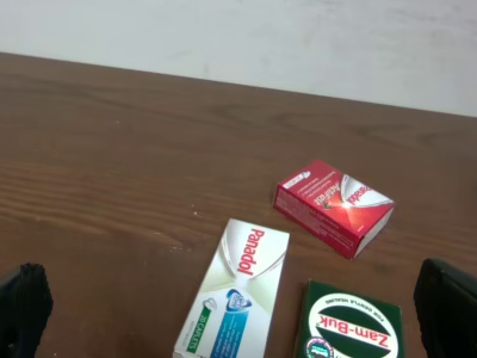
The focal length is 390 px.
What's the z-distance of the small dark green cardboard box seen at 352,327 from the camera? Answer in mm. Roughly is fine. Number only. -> 246
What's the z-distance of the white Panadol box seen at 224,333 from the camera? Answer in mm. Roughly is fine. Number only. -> 231
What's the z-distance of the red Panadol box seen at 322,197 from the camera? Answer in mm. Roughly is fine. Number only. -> 346
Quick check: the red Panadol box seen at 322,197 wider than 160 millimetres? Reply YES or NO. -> NO
